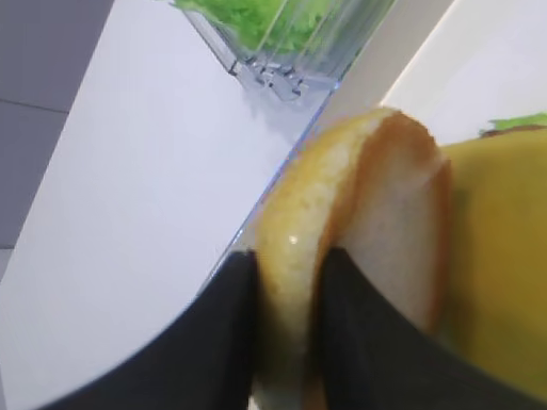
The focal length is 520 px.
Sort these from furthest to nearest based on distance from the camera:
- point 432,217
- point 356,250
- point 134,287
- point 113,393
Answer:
point 134,287 > point 432,217 > point 356,250 > point 113,393

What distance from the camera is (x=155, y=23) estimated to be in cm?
44.0

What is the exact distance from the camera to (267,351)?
0.367 ft

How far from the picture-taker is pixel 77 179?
539mm

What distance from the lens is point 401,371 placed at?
0.070m

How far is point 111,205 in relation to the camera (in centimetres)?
47.9

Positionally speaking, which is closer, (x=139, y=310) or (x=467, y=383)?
(x=467, y=383)

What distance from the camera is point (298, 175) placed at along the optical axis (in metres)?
0.116

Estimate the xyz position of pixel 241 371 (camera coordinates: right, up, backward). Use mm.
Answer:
(-6, -29, -92)

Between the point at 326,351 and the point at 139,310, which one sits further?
the point at 139,310

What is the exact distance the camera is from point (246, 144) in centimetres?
33.9

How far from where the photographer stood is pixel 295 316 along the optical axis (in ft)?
0.353

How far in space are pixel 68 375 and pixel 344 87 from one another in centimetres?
42.1

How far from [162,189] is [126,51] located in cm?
15.0

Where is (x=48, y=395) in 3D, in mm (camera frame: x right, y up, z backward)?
(-231, -196, -553)

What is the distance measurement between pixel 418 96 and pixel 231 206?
150 mm

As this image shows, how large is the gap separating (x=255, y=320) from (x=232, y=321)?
0.080 feet

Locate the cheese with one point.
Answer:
[536,274]
